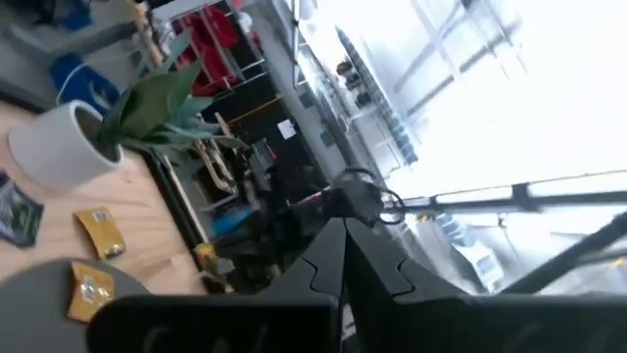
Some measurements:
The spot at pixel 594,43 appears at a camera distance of 7ft.
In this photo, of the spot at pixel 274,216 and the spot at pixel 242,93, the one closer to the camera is the spot at pixel 274,216.
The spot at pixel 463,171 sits 12ft from the camera.
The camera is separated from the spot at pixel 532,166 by 10ft.
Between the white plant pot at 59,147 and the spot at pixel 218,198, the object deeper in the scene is the spot at pixel 218,198.
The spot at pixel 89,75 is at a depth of 8ft.
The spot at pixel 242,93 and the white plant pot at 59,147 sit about 16ft from each other.
